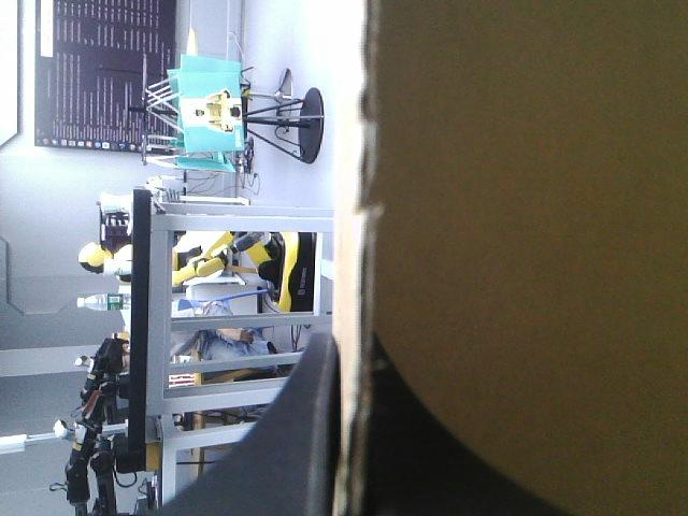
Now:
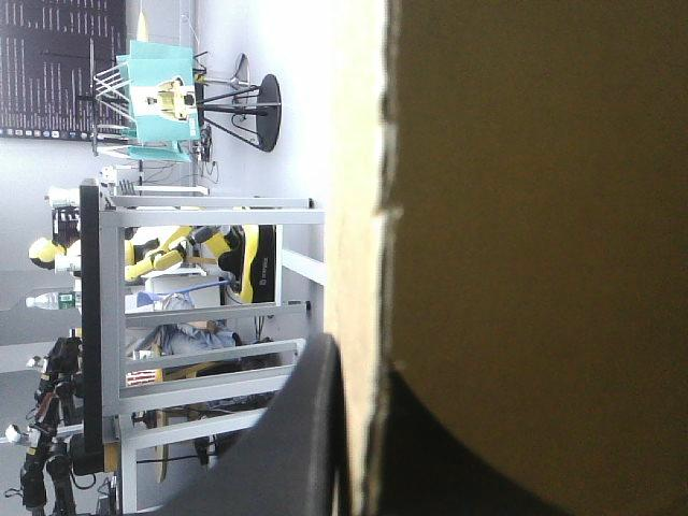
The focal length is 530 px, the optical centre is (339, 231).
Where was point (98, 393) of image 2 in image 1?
[143, 393]
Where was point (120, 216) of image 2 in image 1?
[171, 220]
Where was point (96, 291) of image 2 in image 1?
[145, 292]
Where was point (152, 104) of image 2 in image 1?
[200, 116]
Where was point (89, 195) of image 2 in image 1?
[142, 199]
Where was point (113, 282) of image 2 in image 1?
[161, 283]
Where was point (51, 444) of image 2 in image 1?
[96, 441]
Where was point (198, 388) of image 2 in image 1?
[236, 392]
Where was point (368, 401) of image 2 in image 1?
moved
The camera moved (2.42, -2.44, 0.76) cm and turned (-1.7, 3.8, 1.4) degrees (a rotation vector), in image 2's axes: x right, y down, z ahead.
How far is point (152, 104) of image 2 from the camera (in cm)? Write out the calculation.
Same point in image 1: (200, 116)
Lens distortion: small
With the camera's turn undone = (200, 116) rotated by (1.7, -3.8, -1.4) degrees = (158, 101)
Parallax in x = 158 - 152 = 6 px, too small to triangulate
Depth ≈ 329.5 cm
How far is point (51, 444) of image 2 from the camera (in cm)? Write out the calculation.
Same point in image 1: (96, 441)
Lens distortion: small
With the camera's turn undone = (96, 441) rotated by (1.7, -3.8, -1.4) degrees = (60, 436)
Parallax in x = 60 - 51 = 9 px, too small to triangulate
Depth ≈ 176.7 cm
